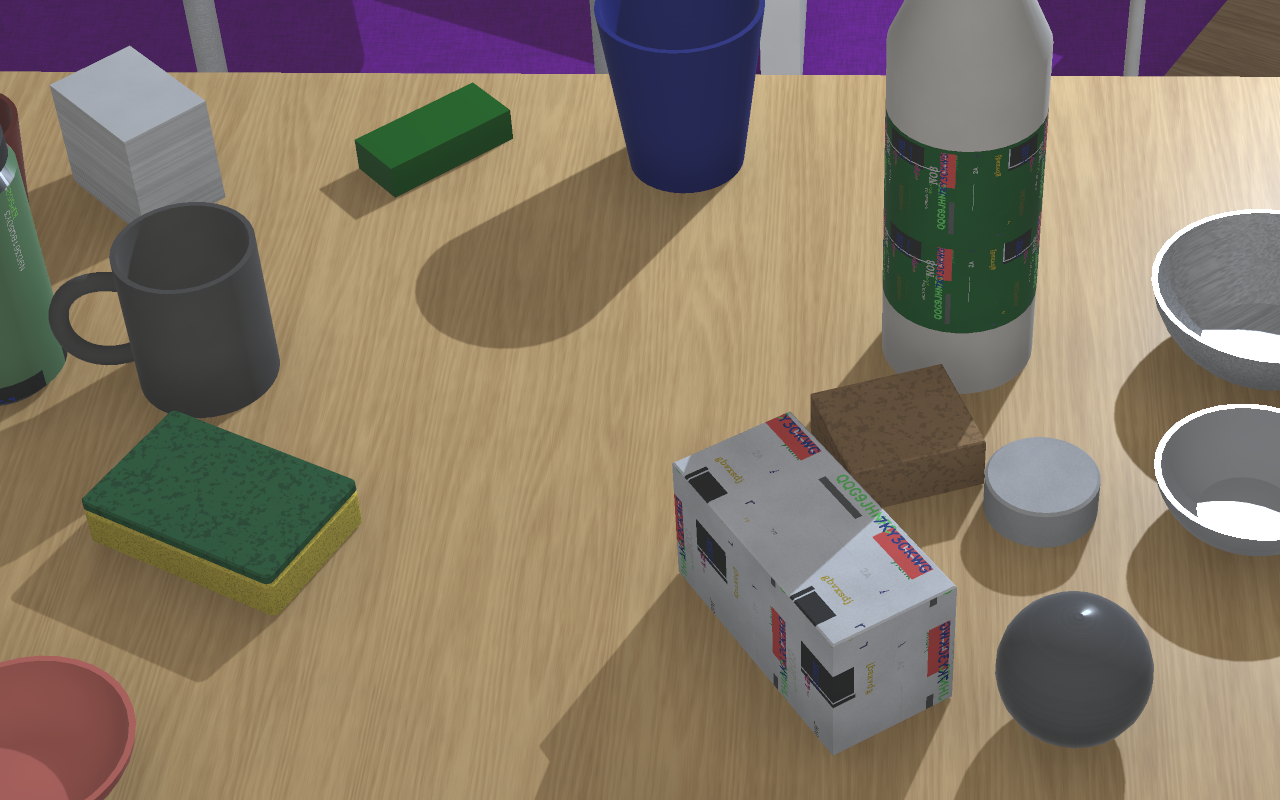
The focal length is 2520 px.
nearer the camera? the mug at <188, 329> or the box at <815, 581> -> the box
nearer the camera? the surface at <216, 258> or the ball at <1074, 669> -> the ball at <1074, 669>
nearer the camera? the surface at <136, 345> or the surface at <1117, 7> -> the surface at <136, 345>
nearer the camera? the surface at <903, 190> or the surface at <27, 165> -> the surface at <903, 190>
The sponge at <223, 511> — depth? -> ~1.18 meters
